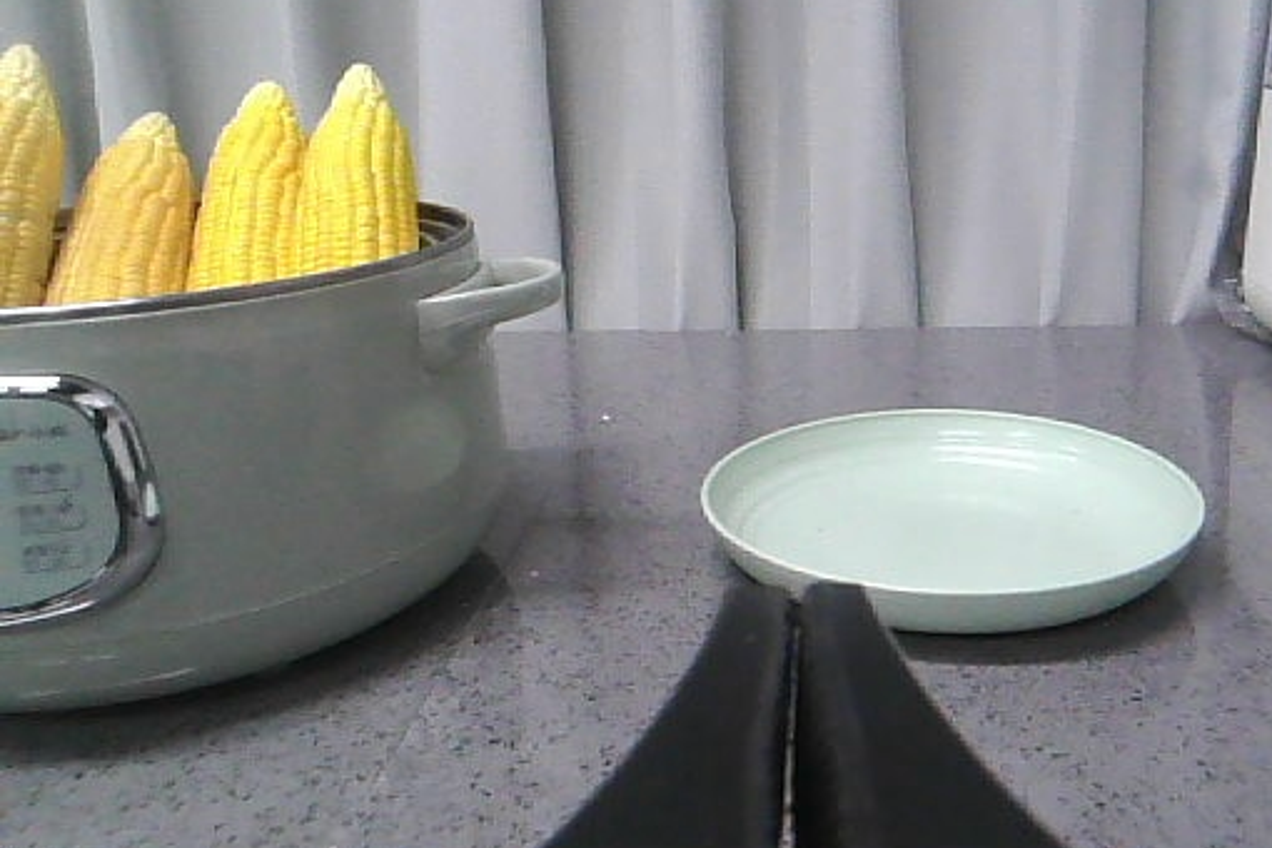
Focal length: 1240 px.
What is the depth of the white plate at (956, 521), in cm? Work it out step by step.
Physical size ~ 18.7 cm
Endpoints: (712, 521), (1200, 521)
Size in pixels = 1200 - 712 = 488 px
Depth = focal length * physical size / size in pixels = 1240 * 18.7 / 488 = 47.5 cm
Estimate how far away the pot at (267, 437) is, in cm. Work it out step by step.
Physical size ~ 12.0 cm
Endpoints: (230, 287), (319, 646)
Size in pixels = sqrt((319 - 230)**2 + (646 - 287)**2) = 370 px
Depth = focal length * physical size / size in pixels = 1240 * 12.0 / 370 = 40.2 cm
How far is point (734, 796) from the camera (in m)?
0.080
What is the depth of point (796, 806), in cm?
10.5
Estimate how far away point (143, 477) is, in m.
0.358
